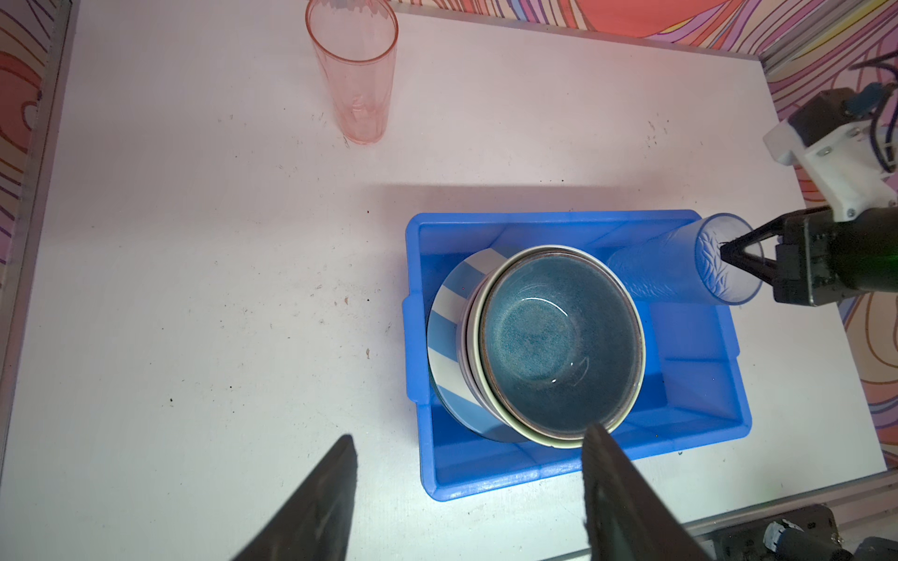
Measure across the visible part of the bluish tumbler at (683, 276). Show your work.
Physical span ~ 7.7 cm
Opposite edges: (676, 229), (688, 302)
Span in pixels = sqrt((688 - 676)**2 + (302 - 229)**2) = 74 px
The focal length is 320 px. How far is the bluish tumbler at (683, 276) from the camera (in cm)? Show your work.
Distance from the camera = focal length * physical span / span in pixels = 320 * 7.7 / 74 = 33.3 cm
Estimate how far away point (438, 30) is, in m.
0.485
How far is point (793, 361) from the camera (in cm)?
49.2
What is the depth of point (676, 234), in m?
0.354
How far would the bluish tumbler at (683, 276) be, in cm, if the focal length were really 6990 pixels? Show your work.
Distance from the camera = focal length * physical span / span in pixels = 6990 * 7.7 / 74 = 727.3 cm
